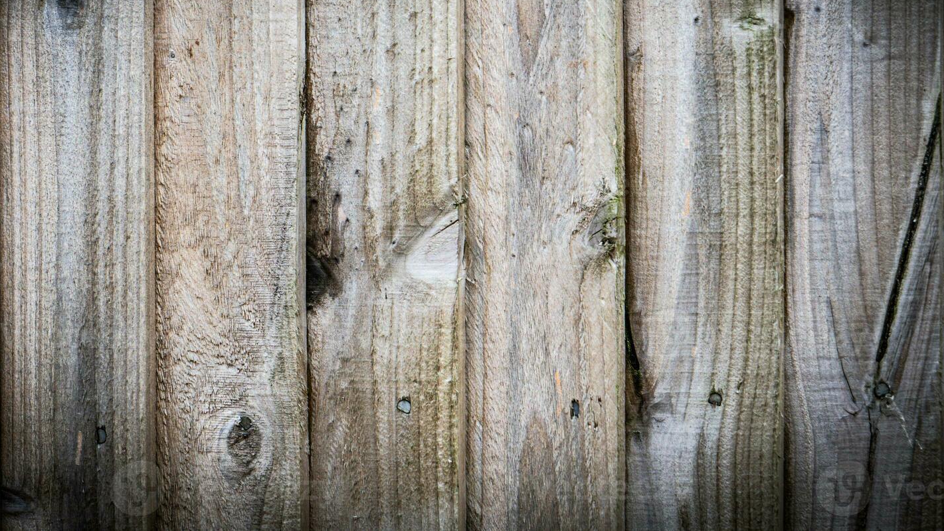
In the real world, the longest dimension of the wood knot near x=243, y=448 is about 4.4 cm.
